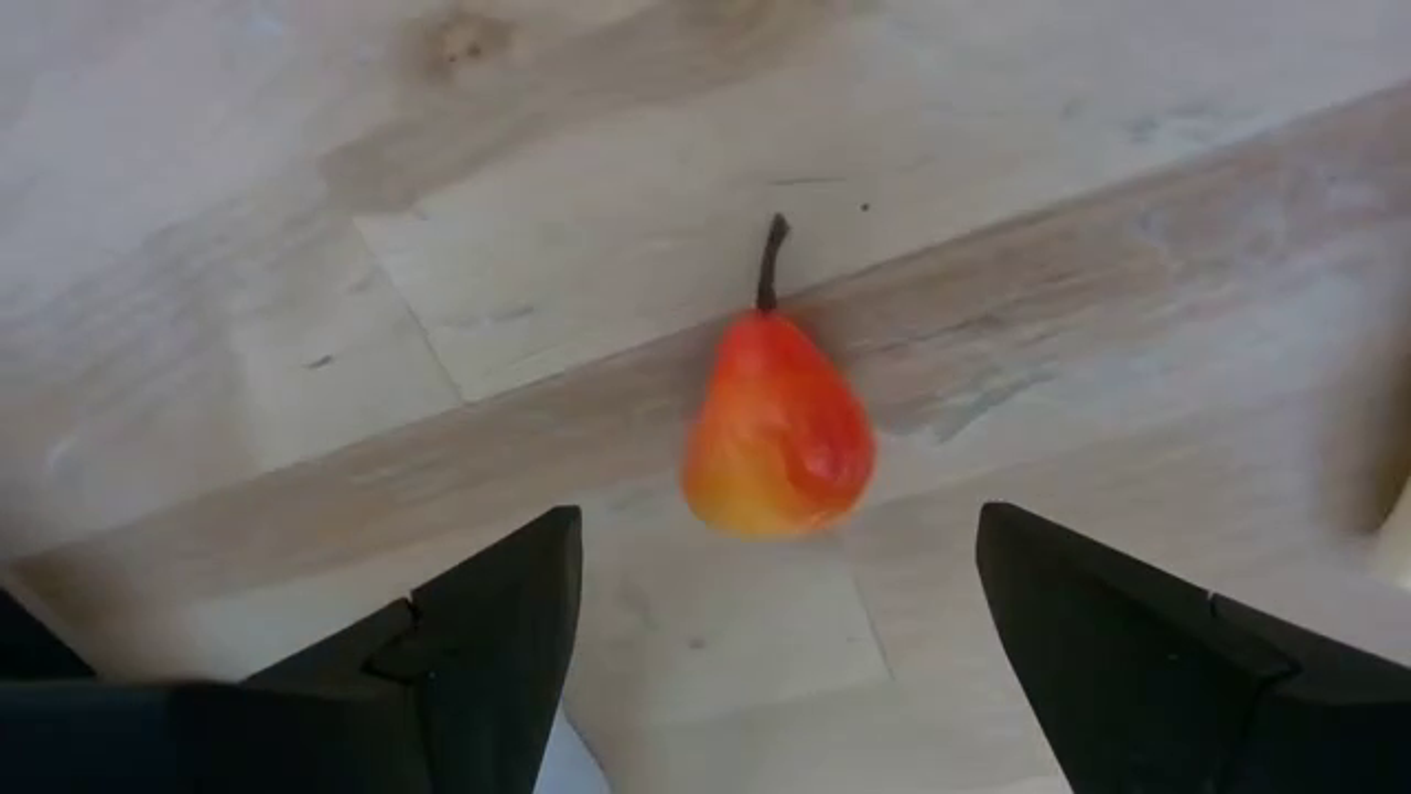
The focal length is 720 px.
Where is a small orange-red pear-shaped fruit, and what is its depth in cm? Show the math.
Position in the image: (781, 453)
Edge pixels: (716, 362), (861, 408)
Size in pixels = √((861 − 716)² + (408 − 362)²) = 152 px
Physical size ≈ 2.5 cm
Distance from the camera = focal length × physical size ÷ size in pixels = 720 × 2.5 ÷ 152 = 11.8 cm
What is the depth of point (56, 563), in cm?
15.9
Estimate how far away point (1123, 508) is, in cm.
13.4
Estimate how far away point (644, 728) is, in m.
0.174
